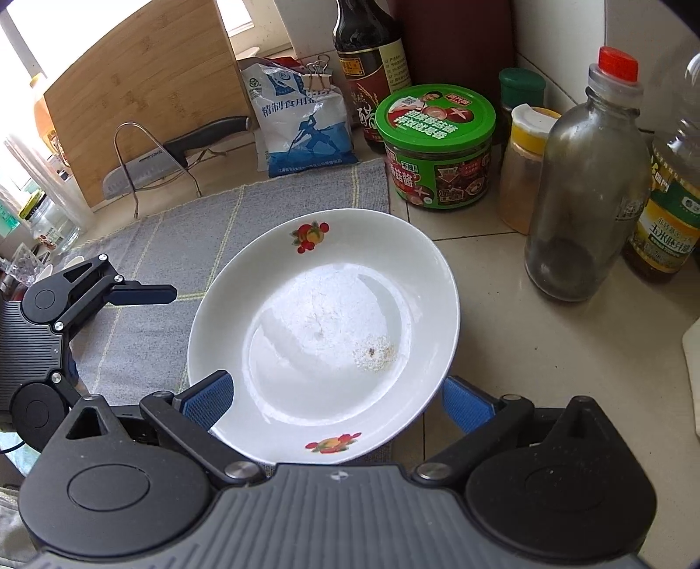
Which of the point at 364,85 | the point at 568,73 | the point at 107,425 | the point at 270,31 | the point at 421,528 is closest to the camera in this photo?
the point at 421,528

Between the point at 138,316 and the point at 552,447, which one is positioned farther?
the point at 138,316

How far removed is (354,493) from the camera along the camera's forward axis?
0.051 m

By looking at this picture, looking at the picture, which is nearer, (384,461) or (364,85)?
(384,461)

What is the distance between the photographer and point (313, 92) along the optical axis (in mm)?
326

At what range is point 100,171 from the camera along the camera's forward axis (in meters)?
0.403

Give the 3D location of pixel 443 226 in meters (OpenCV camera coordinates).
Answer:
(0.092, -0.064, 0.268)

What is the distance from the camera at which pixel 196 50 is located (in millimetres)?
294

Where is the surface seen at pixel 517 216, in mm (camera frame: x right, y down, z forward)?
(149, -69, 234)

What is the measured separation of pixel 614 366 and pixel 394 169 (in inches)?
9.56

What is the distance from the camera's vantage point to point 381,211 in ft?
0.967

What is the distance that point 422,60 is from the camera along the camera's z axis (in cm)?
24.7

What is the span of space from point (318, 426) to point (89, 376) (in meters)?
0.319

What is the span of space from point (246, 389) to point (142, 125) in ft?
1.344

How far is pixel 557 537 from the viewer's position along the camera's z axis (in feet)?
0.104

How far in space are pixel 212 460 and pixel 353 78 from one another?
33.4 cm

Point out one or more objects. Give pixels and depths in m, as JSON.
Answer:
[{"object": "knife rack", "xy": [128, 175], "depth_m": 0.403}]

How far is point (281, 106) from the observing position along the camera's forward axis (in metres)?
0.330
